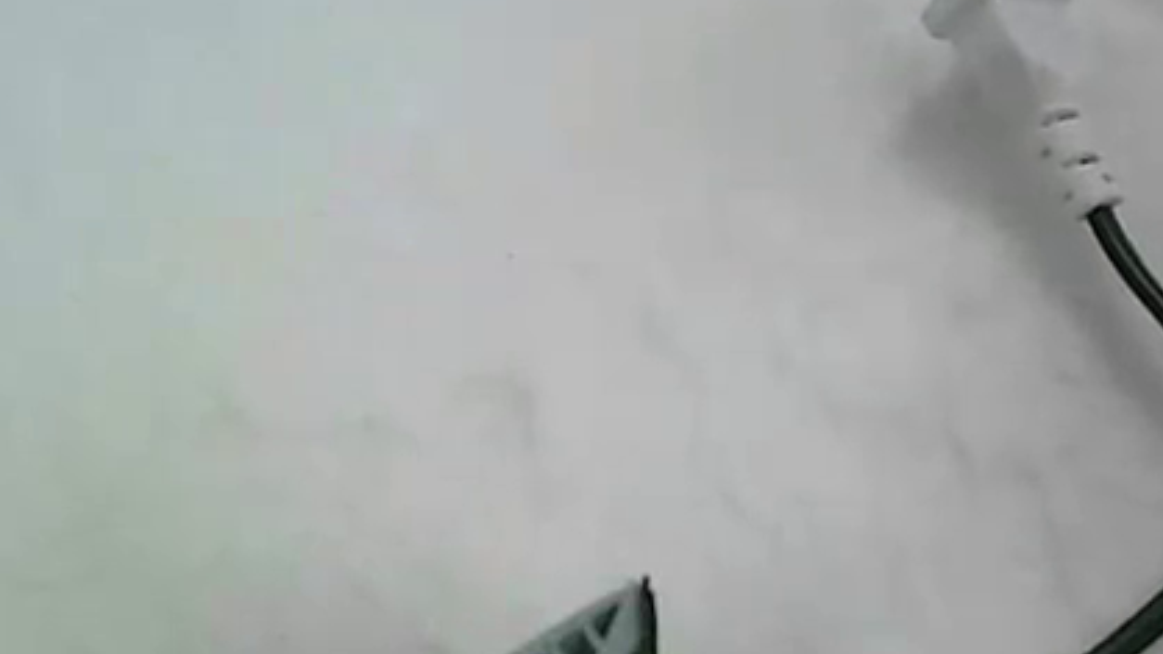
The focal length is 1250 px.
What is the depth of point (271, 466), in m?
0.212
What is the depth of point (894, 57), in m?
0.208
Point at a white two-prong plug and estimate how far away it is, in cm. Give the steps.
Pixel: (1003, 20)
Edge pixels: (981, 88), (1071, 16)
Span in pixels = sqrt((1071 - 981)^2 + (88 - 16)^2) = 115 px
Physical span: about 1.8 cm
Distance = focal length * physical span / span in pixels = 1250 * 1.8 / 115 = 19.6 cm
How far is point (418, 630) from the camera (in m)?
0.199
